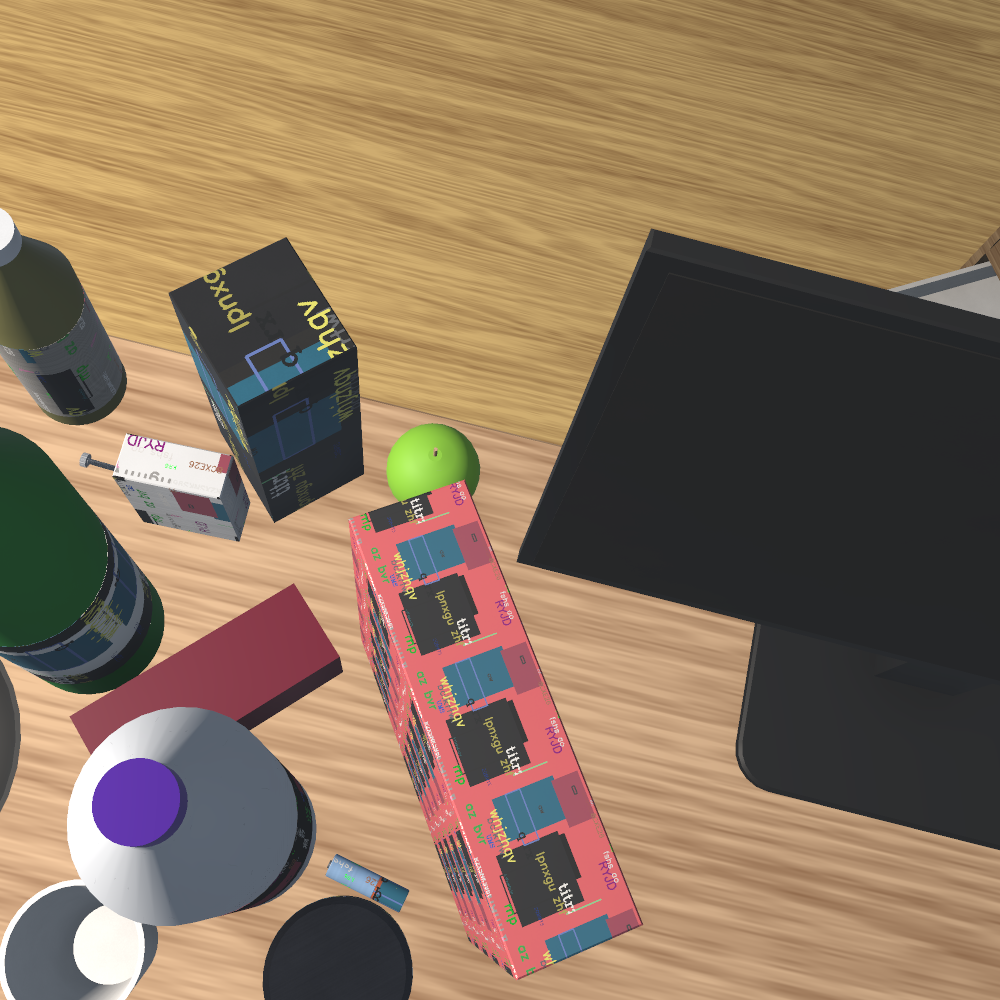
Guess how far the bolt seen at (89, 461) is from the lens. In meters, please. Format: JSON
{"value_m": 0.740}
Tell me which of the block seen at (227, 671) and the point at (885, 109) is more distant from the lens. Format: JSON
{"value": "point at (885, 109)"}
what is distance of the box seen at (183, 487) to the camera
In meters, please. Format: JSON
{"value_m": 0.653}
